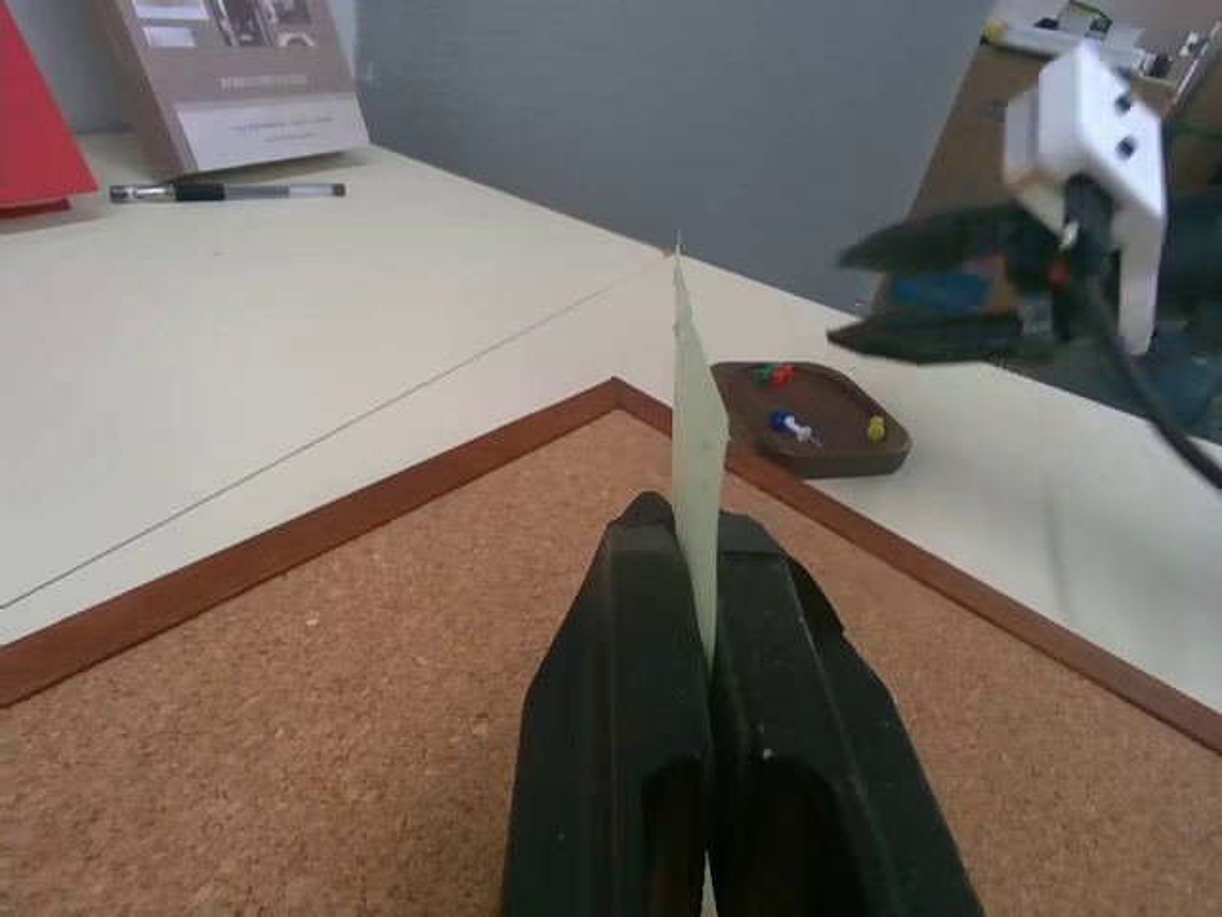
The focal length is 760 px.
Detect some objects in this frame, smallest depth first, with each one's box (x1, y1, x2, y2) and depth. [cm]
1. cork board: [10, 413, 1222, 915], 18.4 cm
2. dark brown tray: [712, 363, 911, 480], 37.9 cm
3. black pen: [109, 183, 346, 203], 46.9 cm

